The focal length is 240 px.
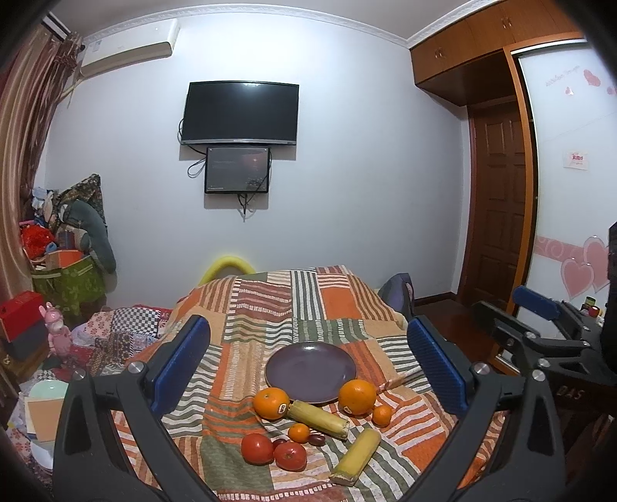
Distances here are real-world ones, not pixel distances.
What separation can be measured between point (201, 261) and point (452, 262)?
2284mm

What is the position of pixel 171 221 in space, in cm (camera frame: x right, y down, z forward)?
(-89.5, -18.3, 134.2)

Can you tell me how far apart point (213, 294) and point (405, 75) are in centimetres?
221.3

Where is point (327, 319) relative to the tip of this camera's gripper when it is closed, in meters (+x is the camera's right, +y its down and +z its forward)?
(0.054, 0.178, 0.567)

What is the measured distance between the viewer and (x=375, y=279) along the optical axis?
6.112 ft

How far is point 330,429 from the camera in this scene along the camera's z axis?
0.294 meters

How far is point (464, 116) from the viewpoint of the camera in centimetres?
177.6

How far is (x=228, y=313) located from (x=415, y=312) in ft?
6.044

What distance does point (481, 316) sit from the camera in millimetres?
114

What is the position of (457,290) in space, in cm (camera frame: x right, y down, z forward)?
(156.2, 43.0, 212.4)

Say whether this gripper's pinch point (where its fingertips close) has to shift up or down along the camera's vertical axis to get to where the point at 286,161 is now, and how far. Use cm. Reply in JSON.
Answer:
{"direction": "up", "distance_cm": 61.0}

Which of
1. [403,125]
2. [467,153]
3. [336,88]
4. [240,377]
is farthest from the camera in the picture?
[467,153]

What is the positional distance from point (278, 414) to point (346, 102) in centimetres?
182.3

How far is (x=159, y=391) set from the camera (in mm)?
61

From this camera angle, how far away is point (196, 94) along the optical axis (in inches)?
44.99

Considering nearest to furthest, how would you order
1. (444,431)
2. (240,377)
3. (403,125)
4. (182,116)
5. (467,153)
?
(444,431) < (240,377) < (182,116) < (403,125) < (467,153)

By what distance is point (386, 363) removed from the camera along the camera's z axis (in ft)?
1.591

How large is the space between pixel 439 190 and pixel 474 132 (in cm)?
79.3

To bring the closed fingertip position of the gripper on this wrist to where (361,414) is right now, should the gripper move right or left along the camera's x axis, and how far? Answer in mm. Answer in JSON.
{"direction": "right", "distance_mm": 90}

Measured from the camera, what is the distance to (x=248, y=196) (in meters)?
1.457

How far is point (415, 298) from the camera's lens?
2.063 m

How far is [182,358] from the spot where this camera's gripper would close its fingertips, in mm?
73

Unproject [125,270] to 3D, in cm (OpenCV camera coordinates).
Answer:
(-129.5, 15.1, 128.9)

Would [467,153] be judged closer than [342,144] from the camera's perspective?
No

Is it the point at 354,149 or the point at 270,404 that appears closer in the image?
the point at 270,404

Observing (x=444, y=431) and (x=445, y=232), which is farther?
(x=445, y=232)

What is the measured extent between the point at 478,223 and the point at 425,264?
70.1 cm
